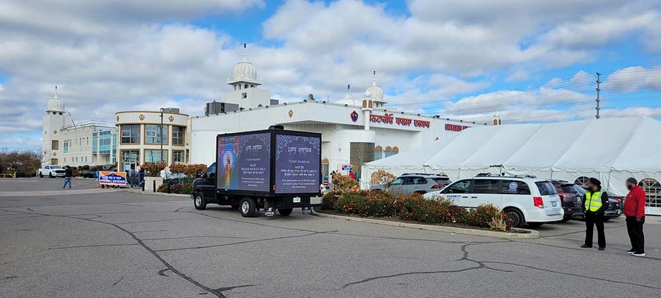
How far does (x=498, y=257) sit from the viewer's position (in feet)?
31.6

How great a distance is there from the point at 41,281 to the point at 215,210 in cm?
1280

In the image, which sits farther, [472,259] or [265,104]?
[265,104]

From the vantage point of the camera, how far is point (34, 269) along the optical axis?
26.3ft

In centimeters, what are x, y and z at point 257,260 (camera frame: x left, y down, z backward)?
(128, 195, -896)

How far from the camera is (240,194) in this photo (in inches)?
678

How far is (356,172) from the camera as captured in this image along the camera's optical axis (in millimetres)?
46250

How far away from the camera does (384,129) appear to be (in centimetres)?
5247

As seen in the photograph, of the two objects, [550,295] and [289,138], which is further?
[289,138]

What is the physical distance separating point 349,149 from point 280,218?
31091 mm

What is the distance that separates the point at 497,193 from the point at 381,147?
36890 mm

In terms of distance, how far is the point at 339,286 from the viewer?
7.07 m

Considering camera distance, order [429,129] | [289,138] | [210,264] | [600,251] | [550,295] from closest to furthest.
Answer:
[550,295], [210,264], [600,251], [289,138], [429,129]

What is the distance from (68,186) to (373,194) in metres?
31.5

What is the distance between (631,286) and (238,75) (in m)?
63.6

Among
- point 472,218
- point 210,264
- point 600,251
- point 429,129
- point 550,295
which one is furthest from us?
point 429,129

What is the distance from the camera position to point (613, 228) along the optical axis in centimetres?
1614

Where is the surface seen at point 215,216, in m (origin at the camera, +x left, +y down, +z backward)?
(3.91, 2.29, -17.45)

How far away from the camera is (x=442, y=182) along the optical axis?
22.9 meters

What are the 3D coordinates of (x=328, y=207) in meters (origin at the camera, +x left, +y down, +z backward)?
(0.08, 2.12, -18.53)

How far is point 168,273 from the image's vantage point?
7840 millimetres

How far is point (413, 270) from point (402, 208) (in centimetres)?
756

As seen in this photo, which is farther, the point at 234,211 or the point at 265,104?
the point at 265,104
